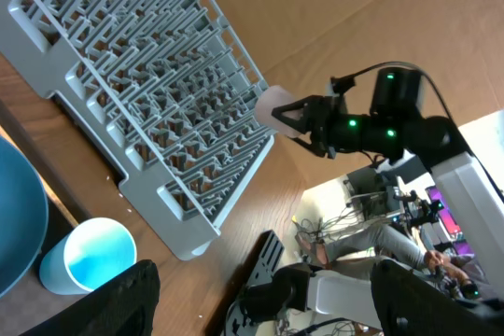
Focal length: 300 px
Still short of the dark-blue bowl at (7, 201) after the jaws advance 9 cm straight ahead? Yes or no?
Yes.
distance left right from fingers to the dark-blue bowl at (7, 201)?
Left by 28.2 cm.
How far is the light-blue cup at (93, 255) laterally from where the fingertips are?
Left by 20.5 cm.
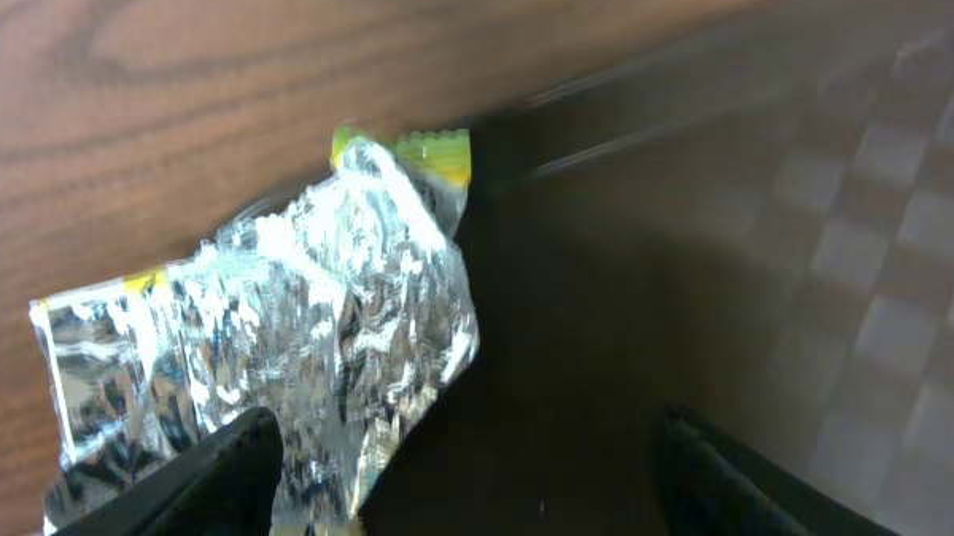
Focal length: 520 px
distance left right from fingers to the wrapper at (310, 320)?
Left by 2.9 cm.
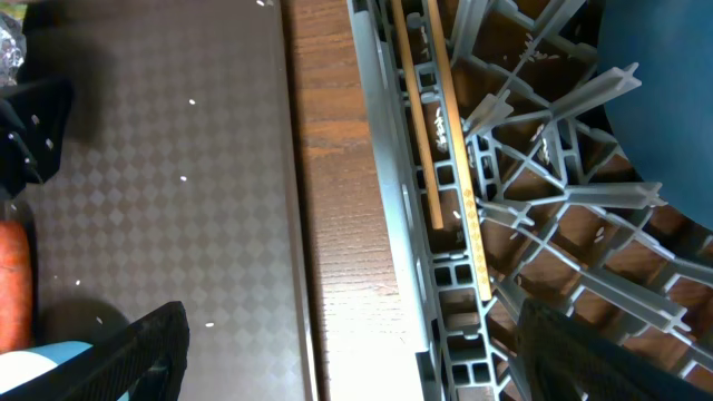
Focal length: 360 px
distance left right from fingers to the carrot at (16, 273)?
Left by 28.8 cm.
